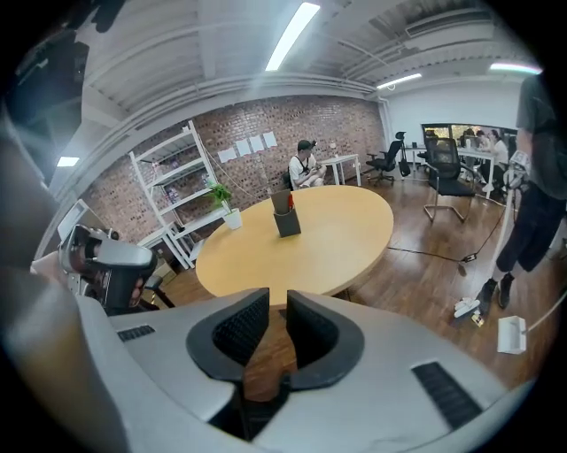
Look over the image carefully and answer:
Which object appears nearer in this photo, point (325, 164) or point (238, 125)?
point (238, 125)

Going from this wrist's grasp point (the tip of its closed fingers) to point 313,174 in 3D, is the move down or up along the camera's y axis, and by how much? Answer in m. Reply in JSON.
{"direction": "up", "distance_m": 0.789}

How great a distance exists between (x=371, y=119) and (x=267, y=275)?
515.2 centimetres

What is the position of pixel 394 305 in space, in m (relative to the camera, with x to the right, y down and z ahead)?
(0.757, 0.543, 0.653)

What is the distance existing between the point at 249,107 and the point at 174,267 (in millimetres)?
3259

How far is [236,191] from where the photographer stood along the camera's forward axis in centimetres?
238.6

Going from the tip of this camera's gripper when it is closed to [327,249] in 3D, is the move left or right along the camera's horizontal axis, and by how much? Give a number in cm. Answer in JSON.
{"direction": "right", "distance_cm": 13.7}

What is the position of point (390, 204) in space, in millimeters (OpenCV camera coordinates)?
(1678, -310, 1723)

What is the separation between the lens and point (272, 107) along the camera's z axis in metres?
2.089

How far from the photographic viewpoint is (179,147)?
5.316ft

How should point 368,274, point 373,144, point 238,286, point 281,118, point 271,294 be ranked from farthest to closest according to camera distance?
point 373,144 > point 281,118 > point 368,274 > point 238,286 > point 271,294

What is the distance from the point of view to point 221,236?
2.341ft

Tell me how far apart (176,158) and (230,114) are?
122.0cm

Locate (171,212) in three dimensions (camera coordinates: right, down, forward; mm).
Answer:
(-1980, -217, 2002)

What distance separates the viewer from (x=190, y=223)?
198.9cm

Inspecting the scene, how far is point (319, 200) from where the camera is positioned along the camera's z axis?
73.7 cm

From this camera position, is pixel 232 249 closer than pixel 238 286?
No

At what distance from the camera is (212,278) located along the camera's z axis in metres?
0.407

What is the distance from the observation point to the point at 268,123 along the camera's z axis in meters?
2.169

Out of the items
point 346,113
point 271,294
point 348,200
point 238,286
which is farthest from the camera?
point 346,113

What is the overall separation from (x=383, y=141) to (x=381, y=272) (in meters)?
4.812

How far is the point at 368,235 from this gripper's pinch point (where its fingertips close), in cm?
36.4

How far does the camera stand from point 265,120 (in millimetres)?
2134

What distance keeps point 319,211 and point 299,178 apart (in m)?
1.554

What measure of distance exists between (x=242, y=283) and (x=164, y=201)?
2.587m

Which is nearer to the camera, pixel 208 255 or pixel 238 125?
pixel 208 255

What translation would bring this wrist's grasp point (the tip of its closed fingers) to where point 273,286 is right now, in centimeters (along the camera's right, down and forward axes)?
(-1.4, 9.9, 20.6)
